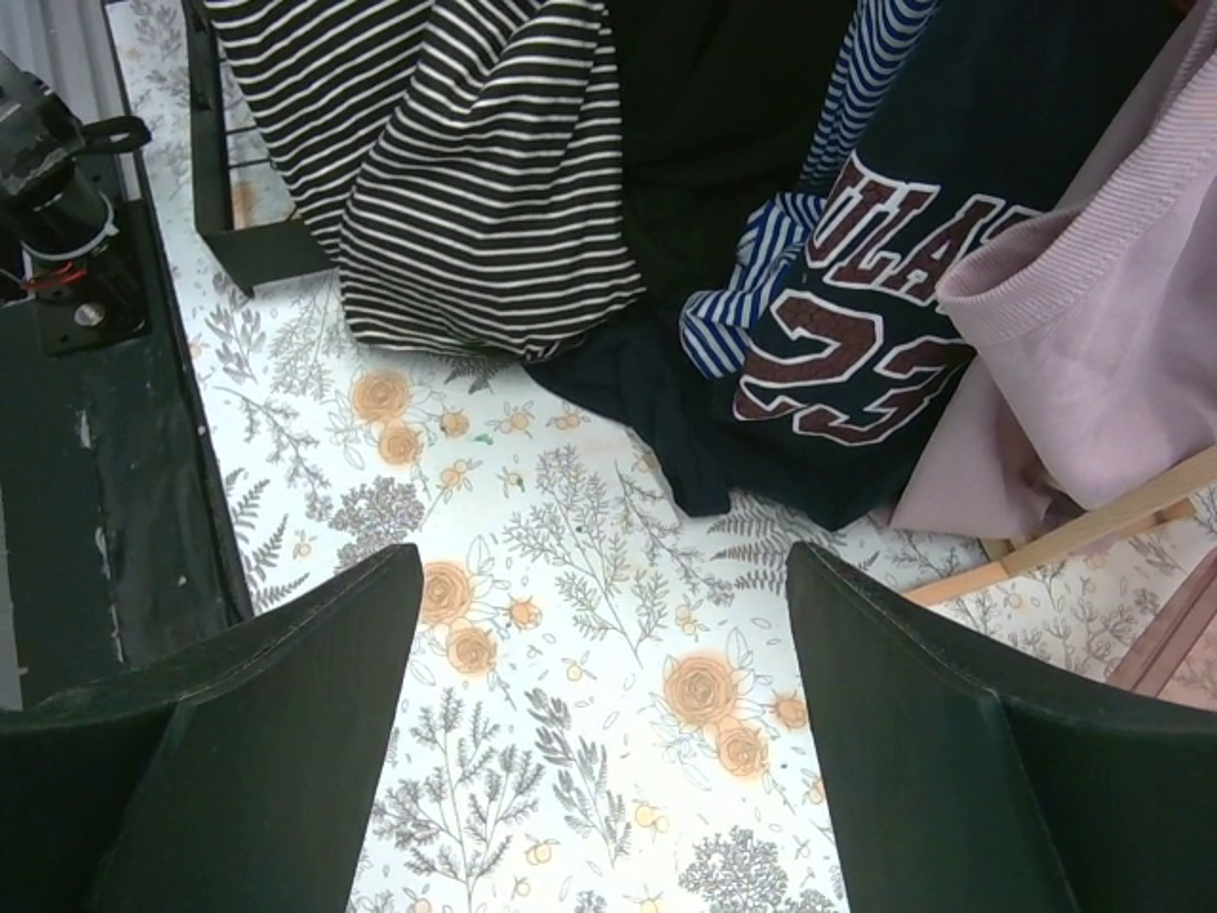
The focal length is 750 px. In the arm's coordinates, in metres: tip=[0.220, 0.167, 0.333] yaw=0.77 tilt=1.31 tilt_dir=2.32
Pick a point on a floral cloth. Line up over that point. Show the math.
Floral cloth: at (601, 752)
Spot straight below the gripper: (575, 726)
Offset right in the image ≈ 0.015 m
Offset up in the image ≈ -0.015 m
Image right, in the arm's axes = (cos(yaw), sin(yaw)) = (cos(0.77), sin(0.77)) = (0.718, 0.696)
Image up, in the arm's axes = (-sin(yaw), cos(yaw)) = (-0.696, 0.718)
Move = offset right · image right + offset up · image up = 0.015 · (0.718, 0.696) + (-0.015) · (-0.696, 0.718) = (0.021, 0.000) m
New position = tip + move = (0.220, 0.167) + (0.021, 0.000) = (0.241, 0.167) m
Distance to move = √(0.021² + 0.000²) = 0.021 m
Lined up before the move (within 0.02 m)? 0.021 ≥ 0.02, so no
